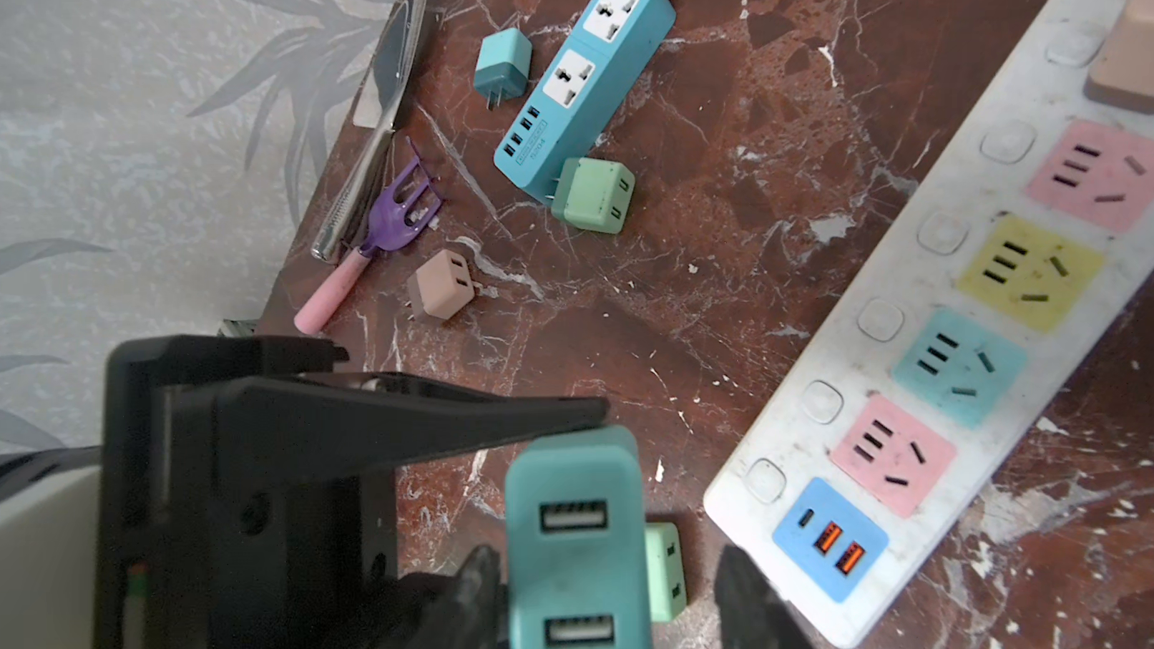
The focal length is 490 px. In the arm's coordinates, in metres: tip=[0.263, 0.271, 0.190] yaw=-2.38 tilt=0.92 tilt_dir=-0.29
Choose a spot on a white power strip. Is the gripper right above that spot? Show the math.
White power strip: pixel (959, 379)
Spot straight below the gripper: (594, 568)
Offset right in the image ≈ 0.075 m
Offset up in the image ≈ 0.044 m
Image right, in the arm's axes = (cos(yaw), sin(yaw)) = (cos(-2.38), sin(-2.38)) = (-0.724, -0.690)
Image up, in the arm's axes = (-sin(yaw), cos(yaw)) = (0.690, -0.724)
Move = offset right × image right + offset up × image up = 0.075 × (-0.724, -0.690) + 0.044 × (0.690, -0.724) = (-0.024, -0.084) m
Target = tip + move = (0.263, 0.271) + (-0.024, -0.084) = (0.239, 0.187) m
Distance to move = √((-0.024)² + (-0.084)²) = 0.087 m
Lined up (within 0.02 m)? 0.087 ≥ 0.02, so no
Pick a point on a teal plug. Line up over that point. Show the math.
Teal plug: pixel (573, 480)
Spot straight below the gripper: (594, 568)
Offset right in the image ≈ 0.001 m
Offset up in the image ≈ 0.016 m
Image right, in the arm's axes = (cos(yaw), sin(yaw)) = (cos(-2.38), sin(-2.38)) = (-0.724, -0.690)
Image up, in the arm's axes = (-sin(yaw), cos(yaw)) = (0.690, -0.724)
Move = offset right × image right + offset up × image up = 0.001 × (-0.724, -0.690) + 0.016 × (0.690, -0.724) = (0.010, -0.012) m
Target = tip + move = (0.263, 0.271) + (0.010, -0.012) = (0.273, 0.259) m
Distance to move = √(0.010² + (-0.012)²) = 0.016 m
Already lined up (within 0.02 m)? 0.016 < 0.02, so yes
